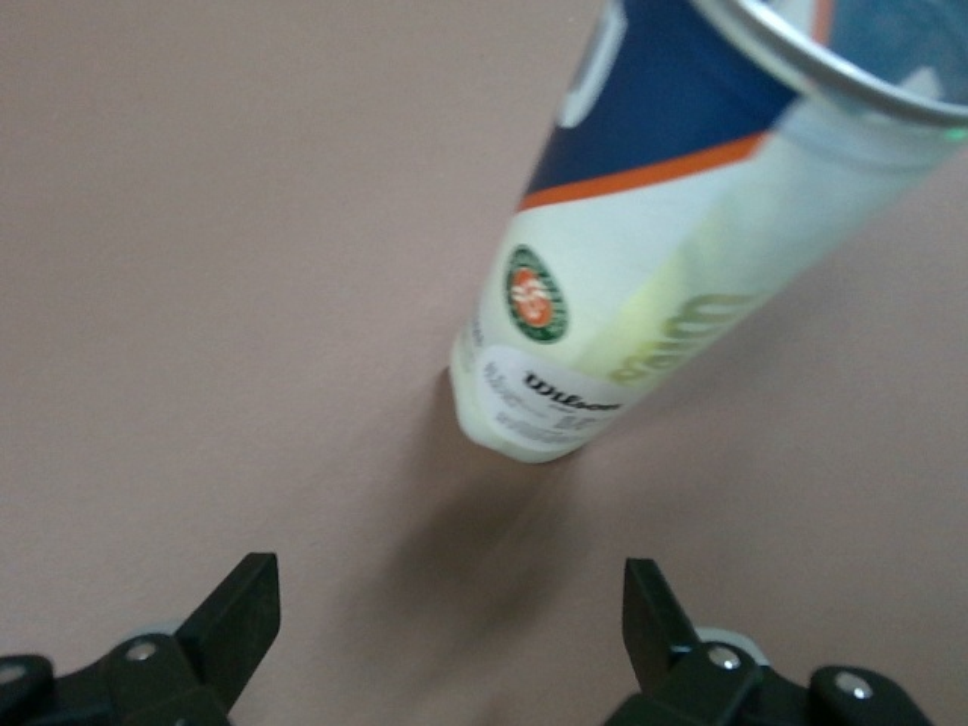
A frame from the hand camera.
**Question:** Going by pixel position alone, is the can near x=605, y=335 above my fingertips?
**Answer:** Yes.

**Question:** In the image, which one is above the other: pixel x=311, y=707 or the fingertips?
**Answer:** The fingertips.

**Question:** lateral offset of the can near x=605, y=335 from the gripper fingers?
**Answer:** Right by 4.2 centimetres.

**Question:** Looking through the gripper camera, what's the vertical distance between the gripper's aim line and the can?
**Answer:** Up by 7.2 centimetres.

